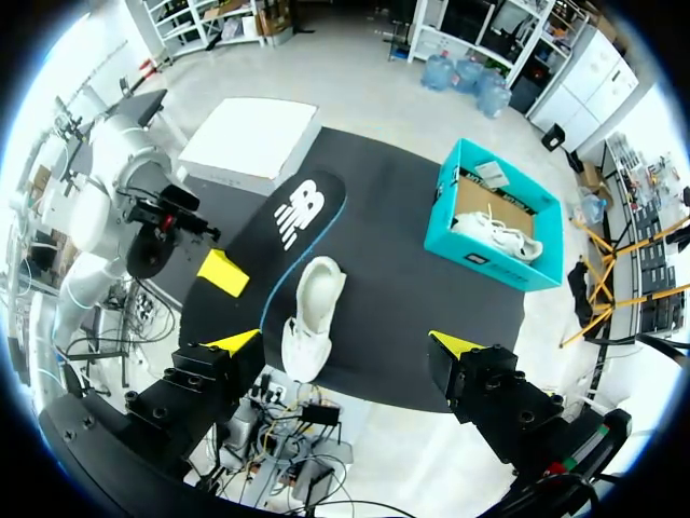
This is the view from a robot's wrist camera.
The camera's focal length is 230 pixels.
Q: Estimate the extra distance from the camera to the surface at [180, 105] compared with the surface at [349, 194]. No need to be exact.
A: roughly 115 cm
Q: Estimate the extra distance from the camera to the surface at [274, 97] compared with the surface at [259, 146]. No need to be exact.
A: roughly 117 cm
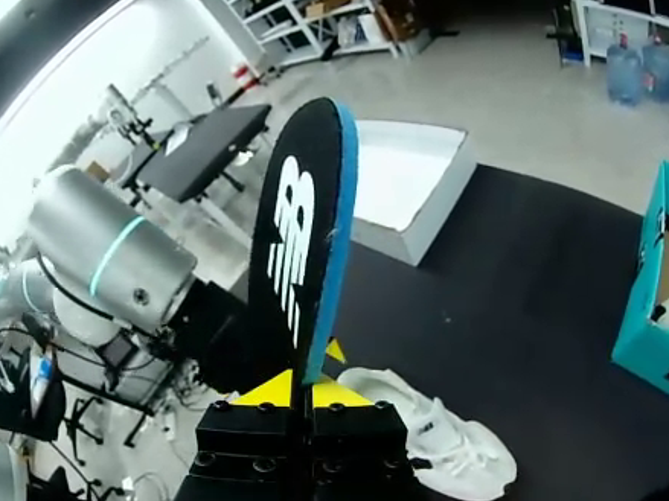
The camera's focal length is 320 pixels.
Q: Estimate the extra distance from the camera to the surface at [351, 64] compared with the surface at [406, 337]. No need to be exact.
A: roughly 282 cm
